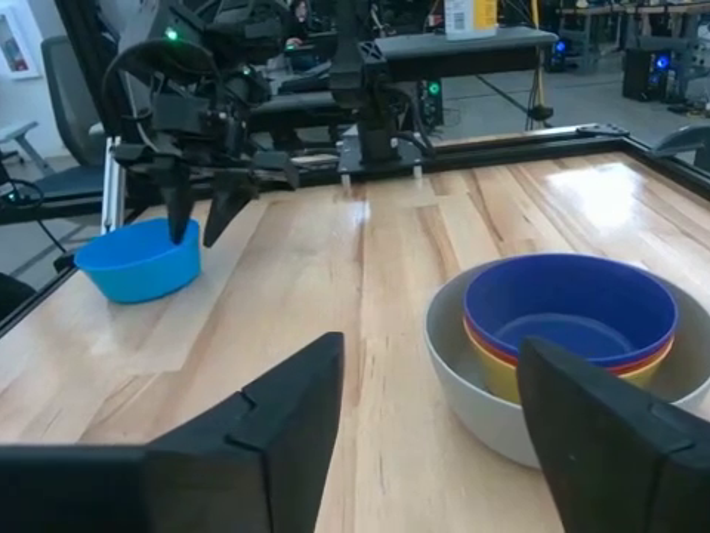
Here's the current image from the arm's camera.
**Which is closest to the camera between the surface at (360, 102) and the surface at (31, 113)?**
The surface at (360, 102)

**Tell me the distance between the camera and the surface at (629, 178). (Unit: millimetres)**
About 599 mm

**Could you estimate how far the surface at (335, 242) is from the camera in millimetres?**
About 556 mm

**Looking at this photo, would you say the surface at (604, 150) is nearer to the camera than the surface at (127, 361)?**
No

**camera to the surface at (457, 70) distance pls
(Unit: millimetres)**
About 1039 mm

